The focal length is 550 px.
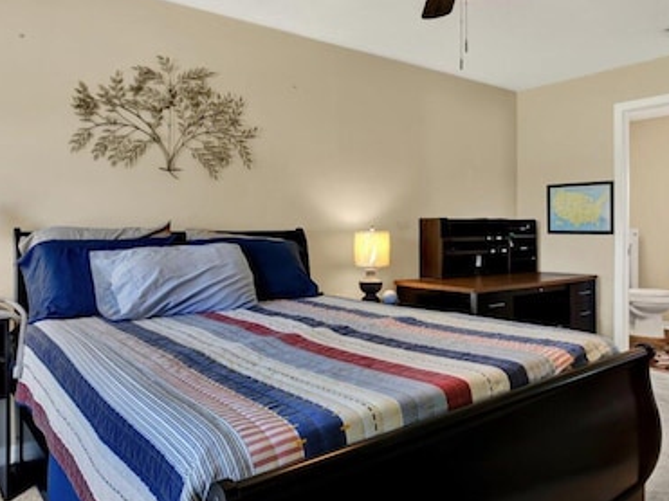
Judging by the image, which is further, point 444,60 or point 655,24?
point 444,60

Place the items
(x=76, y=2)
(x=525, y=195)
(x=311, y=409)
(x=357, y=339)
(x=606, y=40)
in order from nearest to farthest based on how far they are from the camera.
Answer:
(x=311, y=409) → (x=357, y=339) → (x=76, y=2) → (x=606, y=40) → (x=525, y=195)

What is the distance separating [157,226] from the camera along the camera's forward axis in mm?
3287

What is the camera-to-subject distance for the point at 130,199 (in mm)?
3218

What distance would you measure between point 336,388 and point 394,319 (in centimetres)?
100

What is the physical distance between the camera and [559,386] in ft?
5.03

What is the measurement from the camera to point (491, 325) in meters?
2.22

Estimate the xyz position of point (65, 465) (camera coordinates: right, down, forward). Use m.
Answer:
(-0.74, 0.60, 1.60)

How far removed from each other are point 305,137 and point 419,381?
271cm

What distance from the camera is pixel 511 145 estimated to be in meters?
5.26

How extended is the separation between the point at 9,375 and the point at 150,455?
1.74 metres

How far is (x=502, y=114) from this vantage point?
5175mm

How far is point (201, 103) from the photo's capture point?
3.42 meters

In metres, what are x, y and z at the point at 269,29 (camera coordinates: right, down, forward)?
(-0.43, -1.50, 3.67)

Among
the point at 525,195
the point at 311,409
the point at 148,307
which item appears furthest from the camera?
the point at 525,195

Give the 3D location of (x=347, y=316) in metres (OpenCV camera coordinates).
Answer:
(0.06, 0.30, 2.50)

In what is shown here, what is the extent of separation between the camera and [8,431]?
2.47 meters

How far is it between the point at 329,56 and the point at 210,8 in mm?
960

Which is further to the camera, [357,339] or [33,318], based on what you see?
[33,318]

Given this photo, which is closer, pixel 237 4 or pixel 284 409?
pixel 284 409

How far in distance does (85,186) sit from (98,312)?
828 millimetres

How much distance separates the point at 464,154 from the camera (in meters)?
4.85

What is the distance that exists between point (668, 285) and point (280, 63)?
4939 mm
